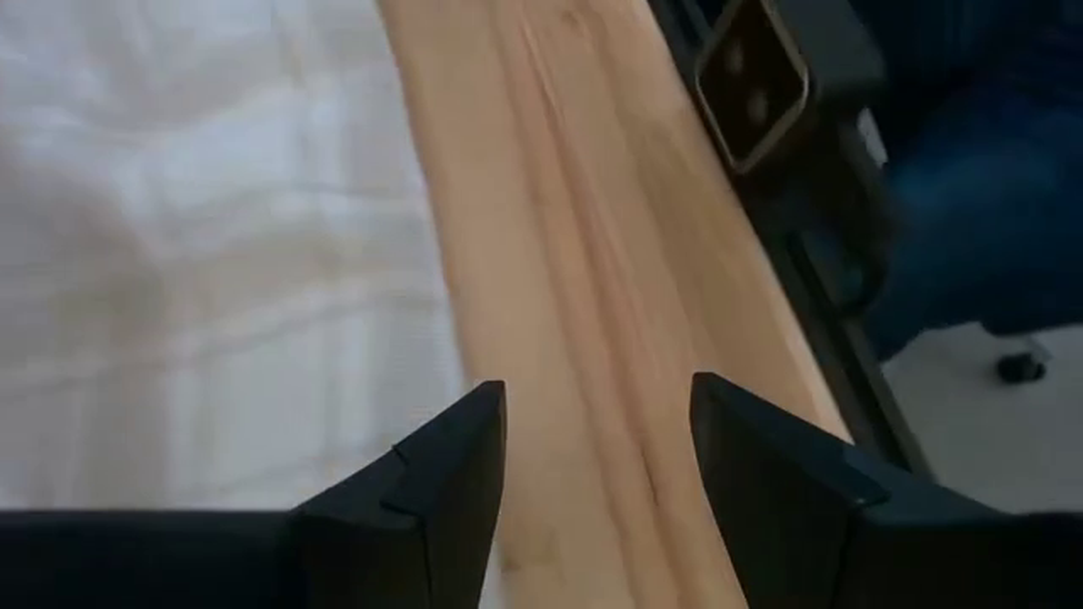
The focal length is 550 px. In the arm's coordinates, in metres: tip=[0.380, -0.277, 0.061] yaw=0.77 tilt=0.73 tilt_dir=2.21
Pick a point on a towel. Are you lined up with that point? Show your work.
Towel: at (202, 254)
Where the gripper would land if it went straight down: (556, 446)
Error right in the picture ≈ -0.113 m
Error up in the picture ≈ 0.057 m
Picture right, in the arm's axes = (cos(yaw), sin(yaw)) = (cos(0.77), sin(0.77)) = (0.718, 0.696)
Picture up, in the arm's axes = (-sin(yaw), cos(yaw)) = (-0.696, 0.718)
Move = error right * picture right + error up * picture up = -0.113 * (0.718, 0.696) + 0.057 * (-0.696, 0.718) = (-0.121, -0.038) m
Goal = tip + move = (0.380, -0.277) + (-0.121, -0.038) = (0.259, -0.315) m
Distance to move = sqrt((-0.121)^2 + (-0.038)^2) = 0.127 m
Lined up (within 0.02 m)? 0.127 >= 0.02, so no
